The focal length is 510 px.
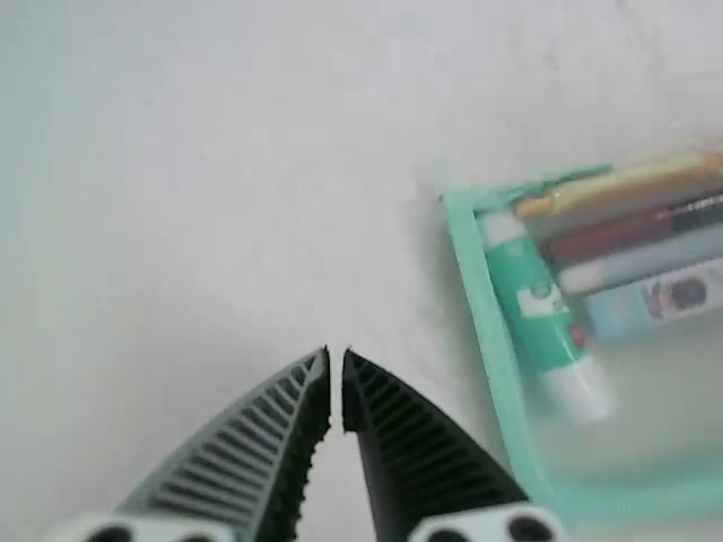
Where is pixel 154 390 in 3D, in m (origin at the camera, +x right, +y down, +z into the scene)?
(-0.111, 0.065, 0.275)

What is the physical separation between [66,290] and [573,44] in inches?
11.66

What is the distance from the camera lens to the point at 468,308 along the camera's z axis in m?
0.224

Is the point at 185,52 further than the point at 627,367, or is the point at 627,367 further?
the point at 185,52

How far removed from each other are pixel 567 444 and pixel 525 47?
0.552 ft

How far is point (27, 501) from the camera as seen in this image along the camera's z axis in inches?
11.98

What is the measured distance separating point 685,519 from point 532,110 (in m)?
0.172

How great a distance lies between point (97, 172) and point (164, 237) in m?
0.064

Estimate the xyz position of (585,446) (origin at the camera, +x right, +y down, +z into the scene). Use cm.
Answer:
(9.0, 7.1, 20.6)

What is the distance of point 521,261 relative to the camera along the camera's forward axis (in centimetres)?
20.6

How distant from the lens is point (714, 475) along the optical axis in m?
0.190

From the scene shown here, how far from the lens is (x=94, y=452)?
28.8cm

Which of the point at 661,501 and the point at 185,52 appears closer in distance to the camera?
the point at 661,501

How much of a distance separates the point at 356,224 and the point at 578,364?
4.47 inches

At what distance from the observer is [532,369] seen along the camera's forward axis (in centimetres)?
21.3

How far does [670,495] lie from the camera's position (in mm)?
193

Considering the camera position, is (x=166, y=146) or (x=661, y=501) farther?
(x=166, y=146)

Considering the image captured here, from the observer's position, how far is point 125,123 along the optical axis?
296mm

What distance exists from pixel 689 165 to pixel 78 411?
326 millimetres

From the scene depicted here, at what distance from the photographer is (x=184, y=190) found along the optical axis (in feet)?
0.911

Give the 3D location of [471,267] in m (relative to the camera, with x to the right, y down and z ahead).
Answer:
(0.046, -0.001, 0.212)
